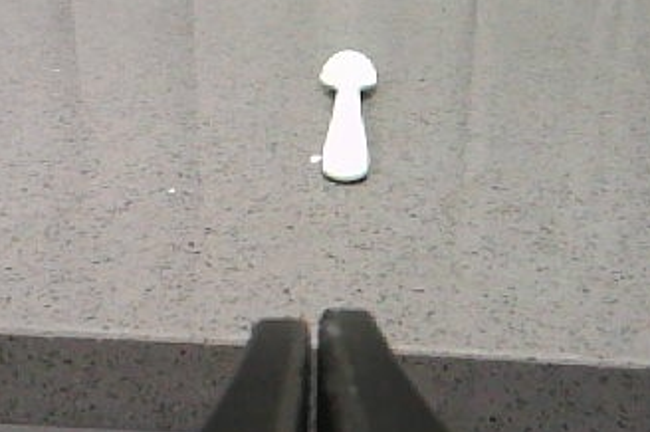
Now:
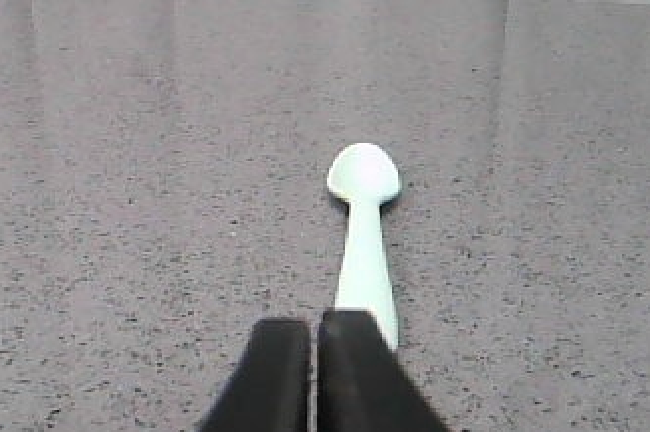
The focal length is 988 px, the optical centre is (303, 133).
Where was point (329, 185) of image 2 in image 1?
[322, 79]
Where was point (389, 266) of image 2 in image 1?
[365, 129]
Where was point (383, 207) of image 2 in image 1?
[363, 93]
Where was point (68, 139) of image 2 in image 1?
[115, 52]
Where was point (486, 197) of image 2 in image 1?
[444, 90]
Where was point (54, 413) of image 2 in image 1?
[125, 202]
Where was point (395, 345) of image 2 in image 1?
[365, 168]
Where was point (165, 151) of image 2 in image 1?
[192, 60]
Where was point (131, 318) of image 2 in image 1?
[174, 155]
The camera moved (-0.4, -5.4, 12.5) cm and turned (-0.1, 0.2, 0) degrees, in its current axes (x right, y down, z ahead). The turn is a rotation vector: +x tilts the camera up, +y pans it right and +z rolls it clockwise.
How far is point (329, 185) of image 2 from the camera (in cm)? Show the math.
Same point in image 1: (322, 79)
Lens distortion: small
With the camera's turn undone = (322, 79) rotated by (0.1, -0.2, 0) degrees = (319, 77)
Shift in y = 77 - 185 = -108 px
Pixels from centre = 77 - 133 = -56 px
Depth = (focal length · move down - pixels from centre · move ahead) / shift = (988 · (-5.4) - (-56) · 12.5) / (-108) = (-5335.2 - (-700)) / (-108) = -4635.2 / (-108) = 42.9 cm
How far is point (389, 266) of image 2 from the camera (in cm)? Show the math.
Same point in image 1: (365, 129)
Lens distortion: small
With the camera's turn undone = (365, 129) rotated by (0.1, -0.2, 0) degrees = (362, 127)
Shift in y = 127 - 266 = -139 px
Pixels from centre = 127 - 133 = -6 px
Depth = (focal length · move down - pixels from centre · move ahead) / shift = (988 · (-5.4) - (-6) · 12.5) / (-139) = (-5335.2 - (-75)) / (-139) = -5260.2 / (-139) = 37.8 cm
